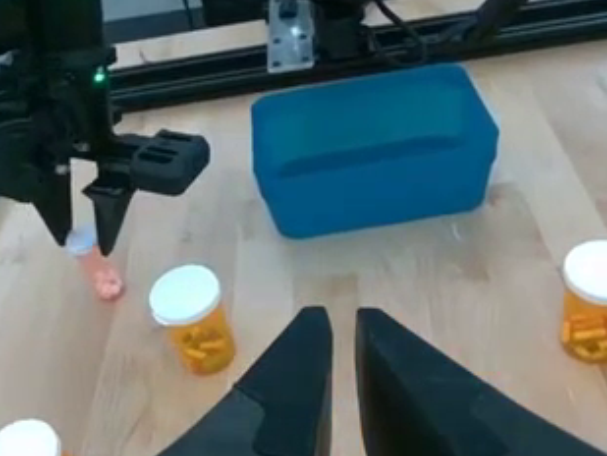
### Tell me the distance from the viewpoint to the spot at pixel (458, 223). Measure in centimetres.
About 50 cm from the camera.

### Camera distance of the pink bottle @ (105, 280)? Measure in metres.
Approximately 0.49 m.

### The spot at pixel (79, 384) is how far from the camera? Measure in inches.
It's 17 in away.

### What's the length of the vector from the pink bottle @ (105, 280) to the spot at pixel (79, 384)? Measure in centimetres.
roughly 8 cm

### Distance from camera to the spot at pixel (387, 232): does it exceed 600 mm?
Nope

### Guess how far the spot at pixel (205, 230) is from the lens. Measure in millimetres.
Depth: 543 mm.

